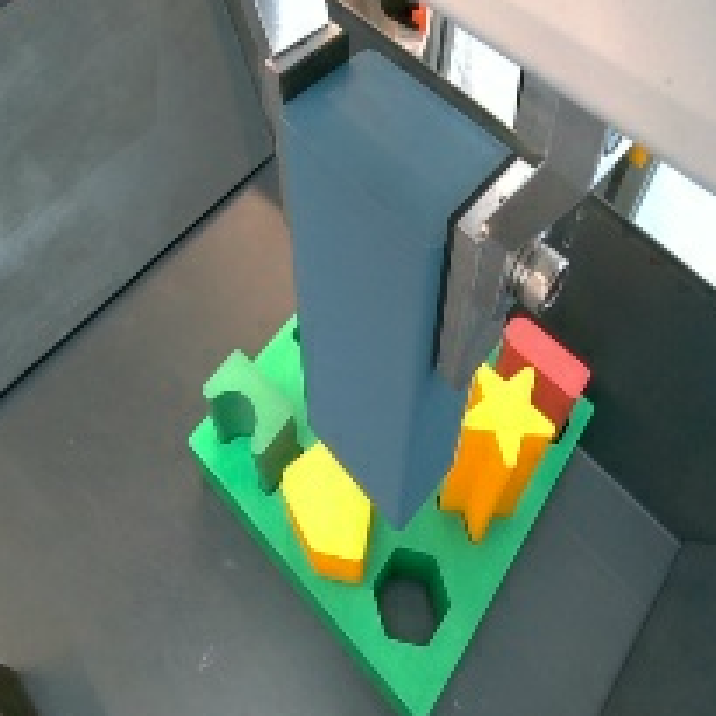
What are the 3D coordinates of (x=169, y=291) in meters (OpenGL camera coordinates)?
(-0.186, 0.049, -0.540)

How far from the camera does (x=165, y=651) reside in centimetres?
40.3

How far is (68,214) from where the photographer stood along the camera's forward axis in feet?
1.67

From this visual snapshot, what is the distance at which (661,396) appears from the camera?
1.353 feet

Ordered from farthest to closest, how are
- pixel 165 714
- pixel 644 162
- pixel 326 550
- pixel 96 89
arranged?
pixel 96 89
pixel 644 162
pixel 165 714
pixel 326 550

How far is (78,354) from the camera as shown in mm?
508

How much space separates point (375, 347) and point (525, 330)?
0.28 meters

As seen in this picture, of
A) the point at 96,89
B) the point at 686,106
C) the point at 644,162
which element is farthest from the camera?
the point at 96,89

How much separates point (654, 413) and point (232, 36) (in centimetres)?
49.9

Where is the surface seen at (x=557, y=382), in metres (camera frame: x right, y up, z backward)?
(0.141, -0.013, -0.384)

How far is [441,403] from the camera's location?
160 mm

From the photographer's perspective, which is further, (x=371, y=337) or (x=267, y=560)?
(x=267, y=560)

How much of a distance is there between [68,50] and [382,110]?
500mm

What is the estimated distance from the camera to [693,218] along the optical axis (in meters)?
0.46

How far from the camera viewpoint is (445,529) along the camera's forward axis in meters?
0.39

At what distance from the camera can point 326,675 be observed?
1.306ft

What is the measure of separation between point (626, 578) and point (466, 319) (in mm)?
389

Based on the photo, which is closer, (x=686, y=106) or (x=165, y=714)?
(x=686, y=106)

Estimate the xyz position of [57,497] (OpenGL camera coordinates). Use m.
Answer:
(-0.251, -0.088, -0.451)

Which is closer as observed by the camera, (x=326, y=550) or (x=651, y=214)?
(x=326, y=550)

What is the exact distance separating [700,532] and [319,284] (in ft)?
1.35

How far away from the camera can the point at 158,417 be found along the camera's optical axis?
483mm

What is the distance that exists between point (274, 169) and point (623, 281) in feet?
1.23
